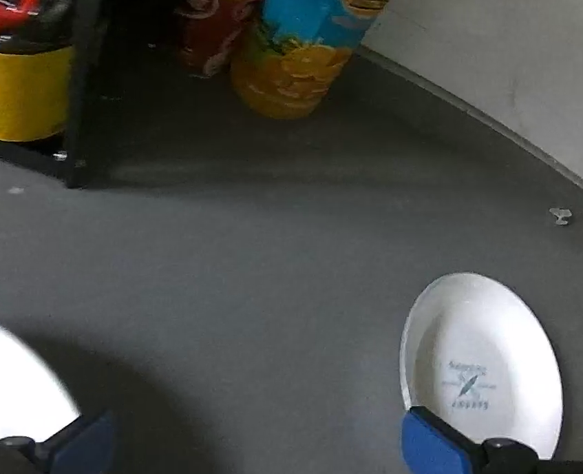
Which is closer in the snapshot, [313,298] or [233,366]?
[233,366]

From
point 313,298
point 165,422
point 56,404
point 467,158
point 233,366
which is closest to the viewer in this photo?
point 56,404

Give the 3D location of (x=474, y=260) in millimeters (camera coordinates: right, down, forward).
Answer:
(171, 19, 454)

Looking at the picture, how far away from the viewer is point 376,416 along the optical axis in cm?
33.7

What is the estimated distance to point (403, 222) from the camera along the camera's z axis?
43.5 cm

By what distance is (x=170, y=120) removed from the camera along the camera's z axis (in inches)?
15.14

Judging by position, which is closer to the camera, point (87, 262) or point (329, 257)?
point (87, 262)

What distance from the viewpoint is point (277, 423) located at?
30.6 cm

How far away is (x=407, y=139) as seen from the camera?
493mm

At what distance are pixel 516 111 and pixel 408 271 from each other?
223mm

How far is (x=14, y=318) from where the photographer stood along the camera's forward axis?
268 mm

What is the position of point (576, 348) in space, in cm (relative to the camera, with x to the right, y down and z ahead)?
(30.4, 11.1, 46.9)

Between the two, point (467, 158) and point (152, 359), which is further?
point (467, 158)

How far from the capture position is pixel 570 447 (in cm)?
40.6

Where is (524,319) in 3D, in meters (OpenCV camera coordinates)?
(0.205, 0.068, 0.408)

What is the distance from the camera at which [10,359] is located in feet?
0.72

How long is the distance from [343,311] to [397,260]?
0.08 meters

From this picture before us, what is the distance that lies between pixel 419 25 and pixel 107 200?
309 millimetres

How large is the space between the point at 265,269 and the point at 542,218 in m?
0.36

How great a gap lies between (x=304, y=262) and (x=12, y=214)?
0.683 ft

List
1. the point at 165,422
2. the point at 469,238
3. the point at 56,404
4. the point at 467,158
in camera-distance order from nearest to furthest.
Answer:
the point at 56,404, the point at 165,422, the point at 469,238, the point at 467,158

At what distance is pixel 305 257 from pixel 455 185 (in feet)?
0.68

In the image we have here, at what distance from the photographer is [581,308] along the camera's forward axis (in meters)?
0.50
